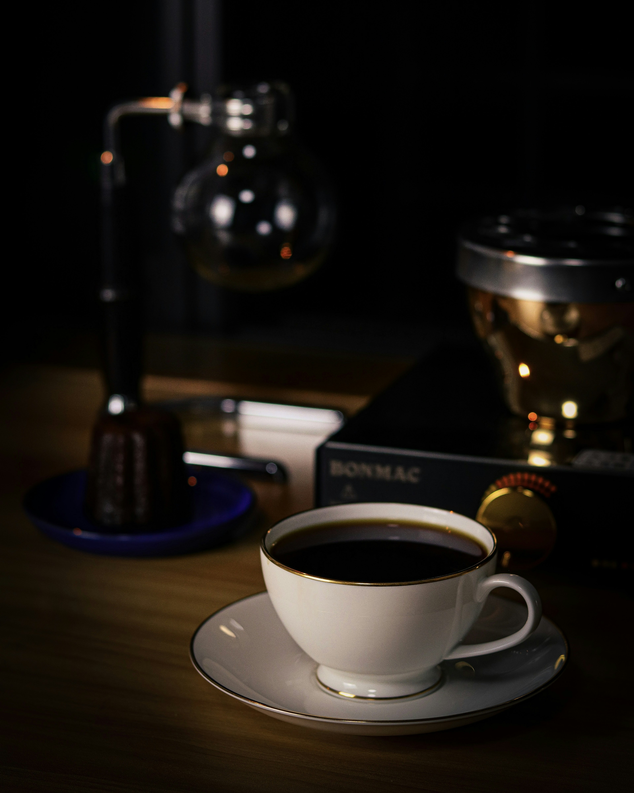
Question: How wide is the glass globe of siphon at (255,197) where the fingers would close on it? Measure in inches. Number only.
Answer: 3.9

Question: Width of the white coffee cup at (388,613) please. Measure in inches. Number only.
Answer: 4.0

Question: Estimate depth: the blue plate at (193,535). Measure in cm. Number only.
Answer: 75.0

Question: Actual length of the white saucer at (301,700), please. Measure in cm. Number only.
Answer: 14.2

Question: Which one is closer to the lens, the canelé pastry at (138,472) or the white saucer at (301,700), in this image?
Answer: white saucer

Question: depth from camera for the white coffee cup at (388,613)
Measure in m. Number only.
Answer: 0.577

